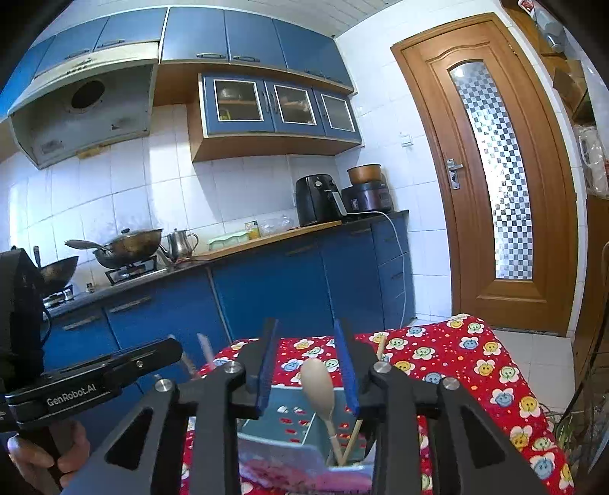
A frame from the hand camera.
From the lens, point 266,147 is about 121.9 cm away.
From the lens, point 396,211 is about 145.5 cm away.
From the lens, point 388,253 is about 129.6 cm away.
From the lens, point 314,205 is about 121.0 cm away.
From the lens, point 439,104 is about 96.3 cm away.
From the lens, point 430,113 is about 102.9 cm away.
